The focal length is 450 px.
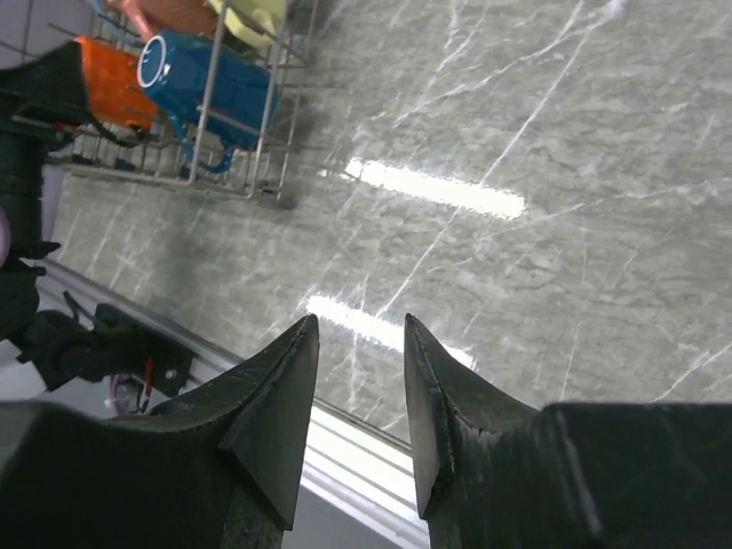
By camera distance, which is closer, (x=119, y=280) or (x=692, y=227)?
(x=692, y=227)

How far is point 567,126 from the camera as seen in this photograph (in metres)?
0.39

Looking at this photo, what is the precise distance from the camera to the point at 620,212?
36.9cm

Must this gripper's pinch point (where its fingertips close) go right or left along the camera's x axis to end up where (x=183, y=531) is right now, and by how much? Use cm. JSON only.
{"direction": "left", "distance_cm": 2.0}

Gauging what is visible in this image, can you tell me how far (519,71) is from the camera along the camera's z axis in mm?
408

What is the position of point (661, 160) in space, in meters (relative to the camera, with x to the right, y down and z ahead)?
(0.230, -0.089, 0.357)

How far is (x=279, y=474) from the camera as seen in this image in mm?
99

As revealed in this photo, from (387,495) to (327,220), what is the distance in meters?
0.29

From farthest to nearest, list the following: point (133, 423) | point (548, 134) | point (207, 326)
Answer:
point (207, 326) > point (548, 134) > point (133, 423)

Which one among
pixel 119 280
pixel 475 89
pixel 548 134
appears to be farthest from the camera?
pixel 119 280

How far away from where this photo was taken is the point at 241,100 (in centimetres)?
43.7

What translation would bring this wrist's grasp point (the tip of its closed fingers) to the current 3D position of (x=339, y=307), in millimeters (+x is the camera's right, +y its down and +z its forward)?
(-33, 19, 335)

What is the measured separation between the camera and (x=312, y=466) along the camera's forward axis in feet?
1.61

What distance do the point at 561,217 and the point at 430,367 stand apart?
0.33 metres

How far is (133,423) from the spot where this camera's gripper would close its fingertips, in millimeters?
89

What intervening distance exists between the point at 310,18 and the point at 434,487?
0.55m

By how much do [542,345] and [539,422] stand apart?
0.38 metres

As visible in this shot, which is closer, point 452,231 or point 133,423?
point 133,423

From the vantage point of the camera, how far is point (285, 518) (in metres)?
0.10

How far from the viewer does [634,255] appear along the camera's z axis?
0.36 meters

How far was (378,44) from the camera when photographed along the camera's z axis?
0.47 meters

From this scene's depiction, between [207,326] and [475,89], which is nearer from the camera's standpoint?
[475,89]

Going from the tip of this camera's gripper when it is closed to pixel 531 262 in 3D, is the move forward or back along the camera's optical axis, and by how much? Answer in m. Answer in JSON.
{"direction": "forward", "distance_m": 0.249}

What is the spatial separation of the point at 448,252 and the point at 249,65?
0.27m

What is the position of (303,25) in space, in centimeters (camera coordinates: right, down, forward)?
(-8.2, -28.6, 51.8)

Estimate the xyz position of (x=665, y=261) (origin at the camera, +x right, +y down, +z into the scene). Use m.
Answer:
(0.231, -0.009, 0.354)

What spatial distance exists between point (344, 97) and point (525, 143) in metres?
0.20
